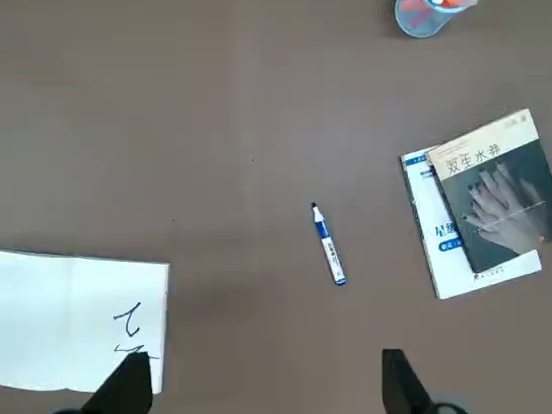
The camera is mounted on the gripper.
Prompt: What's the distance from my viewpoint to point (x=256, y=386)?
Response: 24.8 in

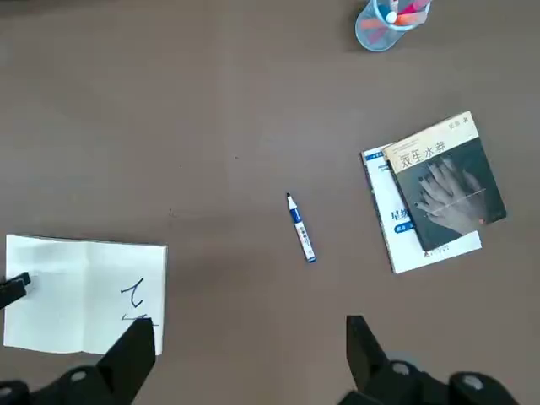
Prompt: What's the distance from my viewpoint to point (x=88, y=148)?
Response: 23.4 in

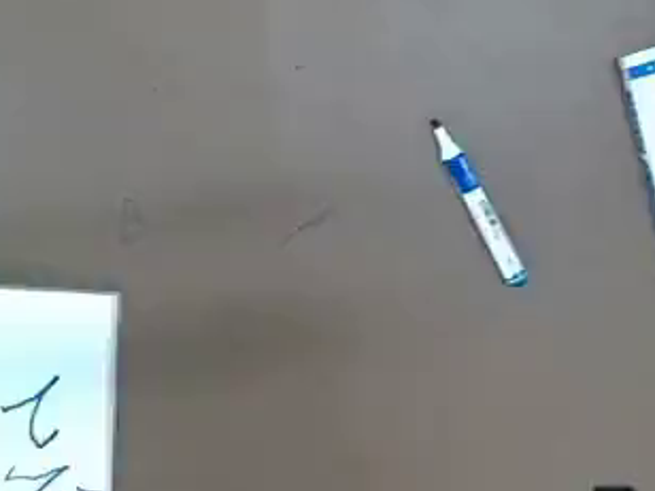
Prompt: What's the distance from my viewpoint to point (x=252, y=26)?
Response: 23.0 in

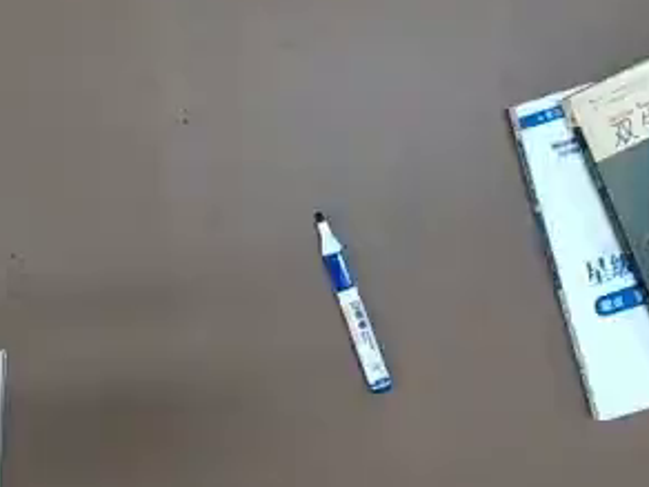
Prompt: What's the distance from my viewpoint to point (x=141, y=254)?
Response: 24.1 in

